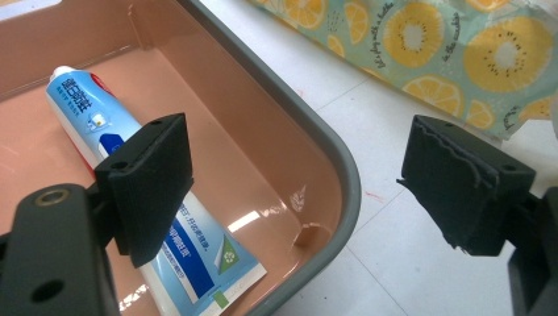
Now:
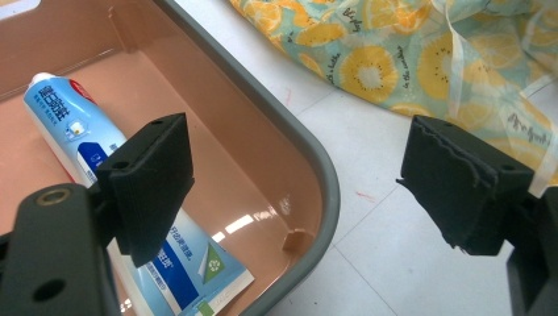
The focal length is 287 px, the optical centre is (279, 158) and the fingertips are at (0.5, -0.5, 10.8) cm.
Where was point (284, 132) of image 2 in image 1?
[304, 127]
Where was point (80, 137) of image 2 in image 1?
[102, 128]
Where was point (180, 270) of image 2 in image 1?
[198, 260]
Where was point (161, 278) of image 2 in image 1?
[179, 266]
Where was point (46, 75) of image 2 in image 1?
[67, 69]
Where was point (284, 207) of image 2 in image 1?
[296, 203]
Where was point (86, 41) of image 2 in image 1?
[104, 37]
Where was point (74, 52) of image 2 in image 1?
[92, 47]
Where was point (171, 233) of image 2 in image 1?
[189, 224]
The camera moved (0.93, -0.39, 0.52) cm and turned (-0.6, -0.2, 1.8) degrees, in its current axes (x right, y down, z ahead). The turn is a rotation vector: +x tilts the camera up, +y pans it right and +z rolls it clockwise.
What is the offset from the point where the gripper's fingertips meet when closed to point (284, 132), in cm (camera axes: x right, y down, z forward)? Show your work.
Same point in image 1: (304, 127)
Lens distortion: small
Corrected for the turn = (304, 127) rotated by (0.6, 0.2, -1.8) degrees = (304, 123)
Disparity in x = 304 - 284 = 20 px
Pixels from centre = 304 - 279 = 25 px
Depth = (focal length * move right - pixels from centre * move ahead) / disparity = (287 * 0.93 - 25 * 0.52) / 20 = (266.91 - 13) / 20 = 253.91 / 20 = 12.7 cm
Right of the camera = (x - centre x) * depth / focal length = (284 - 279) * 12.7 / 287 = 0.2 cm
Down from the camera = (y - centre y) * depth / focal length = (132 - 158) * 12.7 / 287 = -1.2 cm
Offset = (right, down, depth) - fingertips = (0.2, -1.2, 12.7) - (0.5, -0.5, 10.8) = (-0.3, -0.7, 1.9) cm
Between the fingers? no
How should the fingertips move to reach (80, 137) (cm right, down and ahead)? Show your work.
Same point in image 1: (102, 128)
Lens distortion: small
Corrected for the turn = (102, 128) rotated by (0.6, 0.2, -1.8) degrees = (102, 131)
Disparity in x = 102 - 80 = 22 px
Pixels from centre = 102 - 279 = -177 px
Depth = (focal length * move right - pixels from centre * move ahead) / disparity = (287 * 0.93 - (-177) * 0.52) / 22 = (266.91 - (-92.04)) / 22 = 358.95 / 22 = 16.3 cm
Right of the camera = (x - centre x) * depth / focal length = (80 - 279) * 16.3 / 287 = -11.3 cm
Down from the camera = (y - centre y) * depth / focal length = (137 - 158) * 16.3 / 287 = -1.2 cm
Offset = (right, down, depth) - fingertips = (-11.3, -1.2, 16.3) - (0.5, -0.5, 10.8) = (-11.8, -0.7, 5.5) cm
Between the fingers? no
